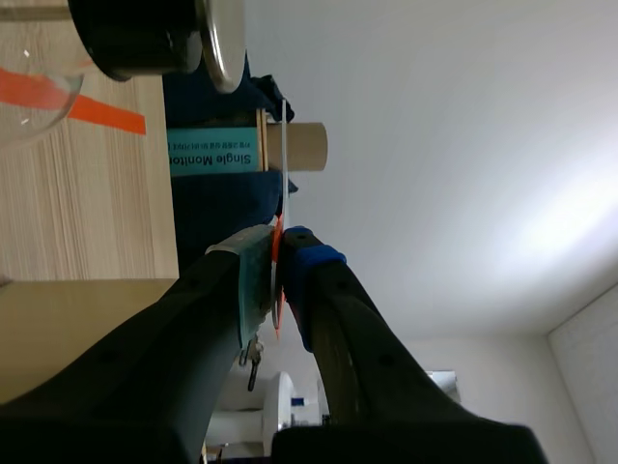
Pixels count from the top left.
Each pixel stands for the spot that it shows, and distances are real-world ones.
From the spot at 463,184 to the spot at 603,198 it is 541 millimeters.
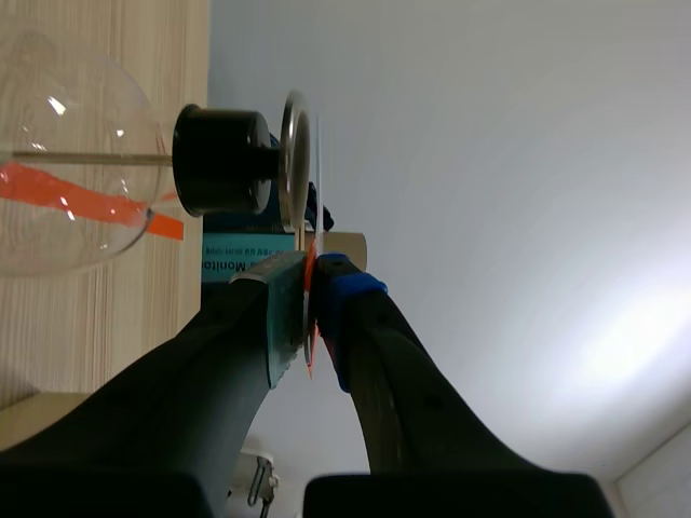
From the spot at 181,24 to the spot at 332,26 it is 487 millimeters.
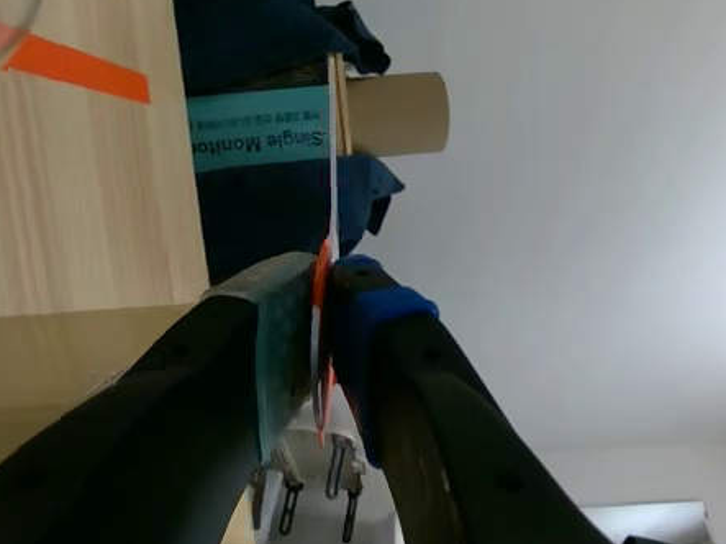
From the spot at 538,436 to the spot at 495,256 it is 1097 millimeters.
